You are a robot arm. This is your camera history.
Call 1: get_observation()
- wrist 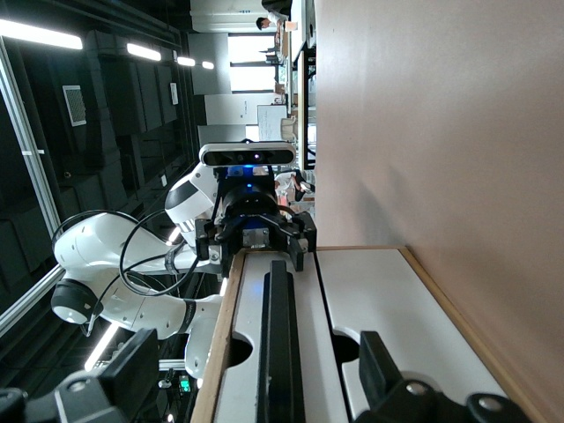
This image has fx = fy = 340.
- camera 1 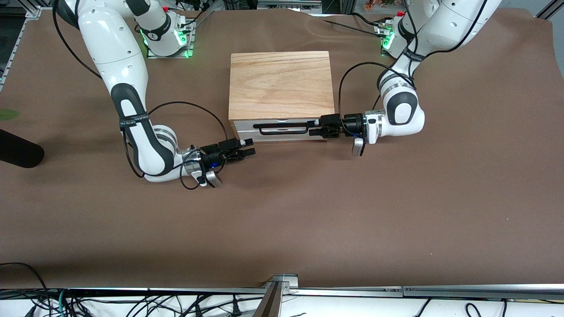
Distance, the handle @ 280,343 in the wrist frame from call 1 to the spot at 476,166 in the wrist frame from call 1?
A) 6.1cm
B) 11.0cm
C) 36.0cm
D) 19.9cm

D

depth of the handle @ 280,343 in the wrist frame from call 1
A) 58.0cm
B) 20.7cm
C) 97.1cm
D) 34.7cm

B

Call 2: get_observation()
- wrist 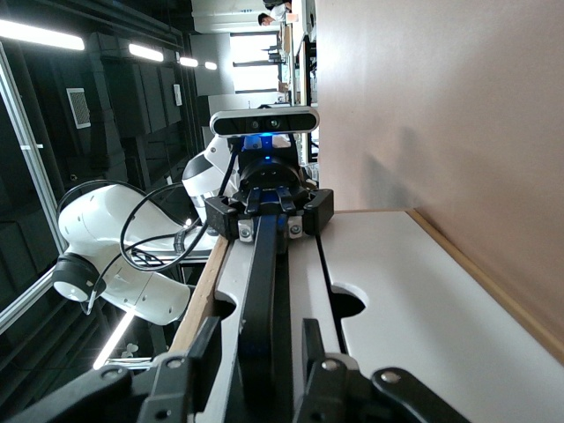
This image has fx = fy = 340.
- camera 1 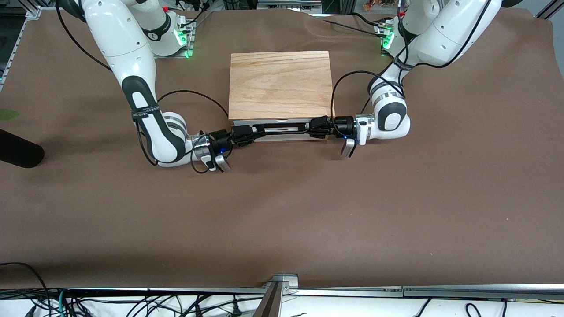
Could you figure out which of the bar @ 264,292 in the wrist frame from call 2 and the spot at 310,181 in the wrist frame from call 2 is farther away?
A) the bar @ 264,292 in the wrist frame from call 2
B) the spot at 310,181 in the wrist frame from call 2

B

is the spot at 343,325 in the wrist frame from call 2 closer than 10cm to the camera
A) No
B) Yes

A

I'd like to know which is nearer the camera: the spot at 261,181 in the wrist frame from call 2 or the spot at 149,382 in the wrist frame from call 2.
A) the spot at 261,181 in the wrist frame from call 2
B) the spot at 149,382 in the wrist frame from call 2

B

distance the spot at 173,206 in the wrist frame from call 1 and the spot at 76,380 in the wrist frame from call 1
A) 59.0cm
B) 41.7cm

B

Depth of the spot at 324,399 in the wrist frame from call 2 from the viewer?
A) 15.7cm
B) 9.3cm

B

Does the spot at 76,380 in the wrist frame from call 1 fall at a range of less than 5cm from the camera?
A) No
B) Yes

A

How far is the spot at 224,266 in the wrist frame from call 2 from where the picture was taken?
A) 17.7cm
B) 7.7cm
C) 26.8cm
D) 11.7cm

C

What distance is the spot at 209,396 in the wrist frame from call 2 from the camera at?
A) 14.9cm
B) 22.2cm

A

